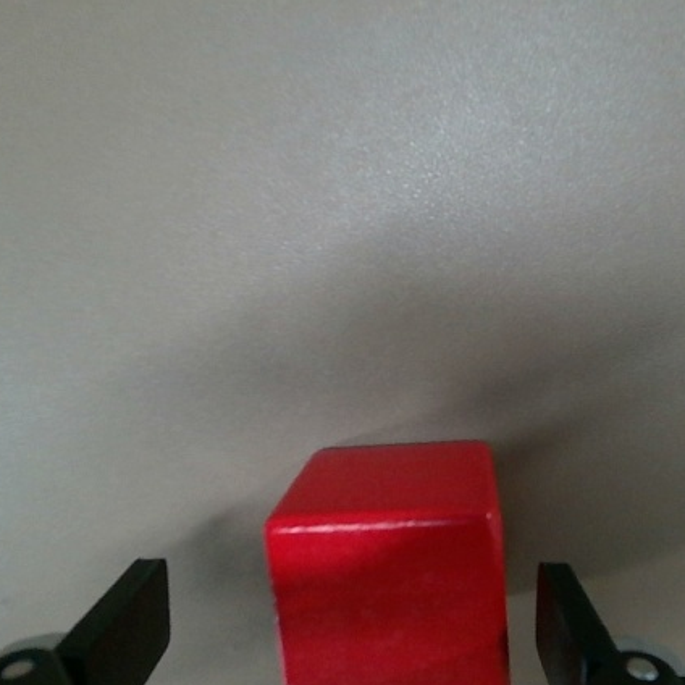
**Question:** Which way is the block at (x=390, y=577) from the fingertips, left or right, and how far? Report lengths in inches. Reply in plain English.
**Answer:** The horizontal offset in the image from the tool tip to the block at (x=390, y=577) is 0.4 in to the right.

